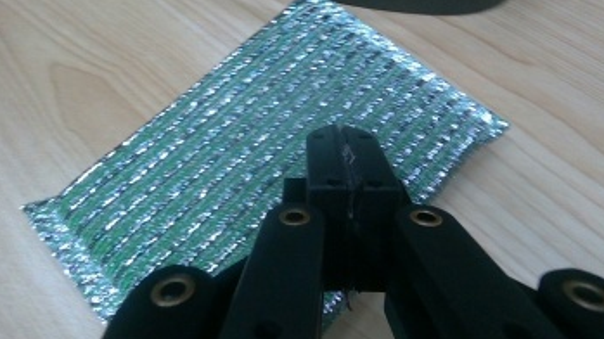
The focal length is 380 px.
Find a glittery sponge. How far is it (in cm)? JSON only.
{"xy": [167, 204], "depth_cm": 10.3}
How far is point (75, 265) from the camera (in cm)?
10.3
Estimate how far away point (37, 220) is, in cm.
12.0
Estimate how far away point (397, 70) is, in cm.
13.0
